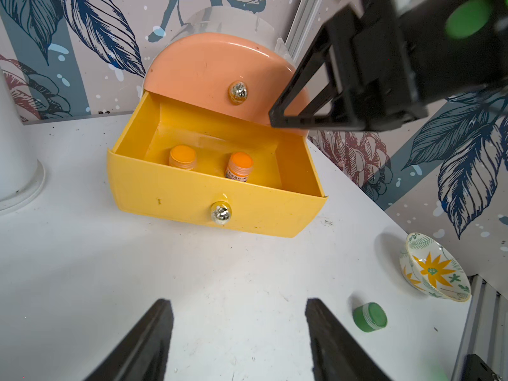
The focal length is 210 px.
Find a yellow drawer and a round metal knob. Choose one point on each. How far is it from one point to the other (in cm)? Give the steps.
Yellow drawer: at (277, 203), depth ≈ 23.2 cm
Round metal knob: at (219, 209), depth ≈ 22.0 cm
Difference in the image plane ≈ 6.1 cm
Depth difference = 23.2 - 22.0 = 1.2 cm
Total distance = √(difference in the image plane² + depth difference²) = √(6.1² + 1.2²) = 6.2 cm
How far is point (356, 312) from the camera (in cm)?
34.3
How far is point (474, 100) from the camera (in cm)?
42.8
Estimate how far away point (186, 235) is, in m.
0.347
